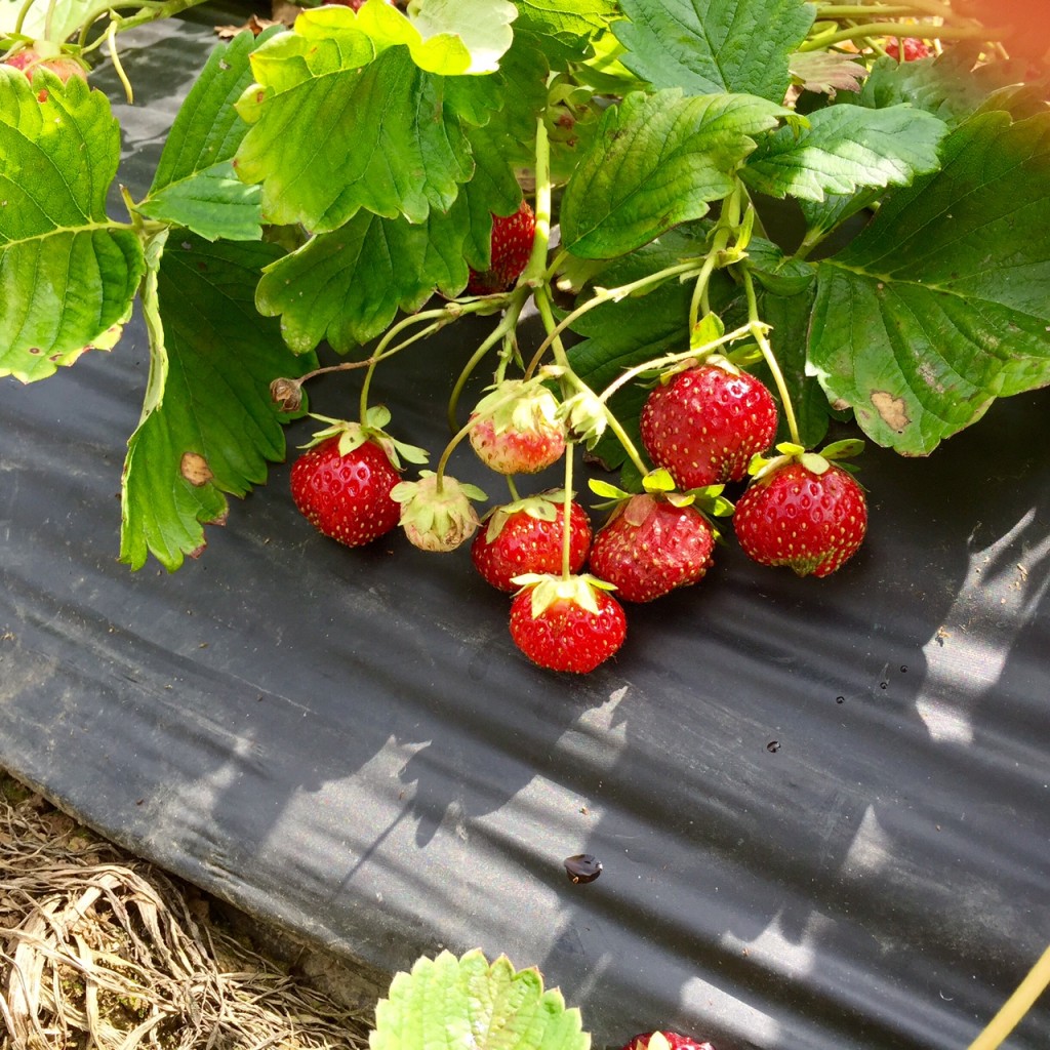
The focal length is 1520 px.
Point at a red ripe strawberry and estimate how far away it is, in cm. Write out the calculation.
Location: (708, 425)
Edges: (644, 444), (775, 403)
Apparent span = sqrt((775 - 644)^2 + (444 - 403)^2) = 137 px
Physical span: about 2.9 cm
Depth = focal length * physical span / apparent span = 1520 * 2.9 / 137 = 32.2 cm
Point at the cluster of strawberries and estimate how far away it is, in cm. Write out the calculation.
Location: (556, 525)
Edges: (295, 495), (862, 499)
Apparent span = sqrt((862 - 295)^2 + (499 - 495)^2) = 567 px
Physical span: about 12.1 cm
Depth = focal length * physical span / apparent span = 1520 * 12.1 / 567 = 32.4 cm
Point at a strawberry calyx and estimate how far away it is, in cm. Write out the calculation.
Location: (667, 493)
Edges: (591, 487), (732, 503)
Apparent span = sqrt((732 - 591)^2 + (503 - 487)^2) = 142 px
Physical span: about 3.1 cm
Depth = focal length * physical span / apparent span = 1520 * 3.1 / 142 = 33.2 cm
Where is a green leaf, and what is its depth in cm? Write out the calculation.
Location: (203, 398)
Edges: (171, 568), (231, 244)
Apparent span = sqrt((231 - 171)^2 + (568 - 244)^2) = 330 px
Physical span: about 7.9 cm
Depth = focal length * physical span / apparent span = 1520 * 7.9 / 330 = 36.4 cm
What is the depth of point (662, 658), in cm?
33.8
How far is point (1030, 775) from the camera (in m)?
0.315
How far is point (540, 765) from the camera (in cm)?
33.3
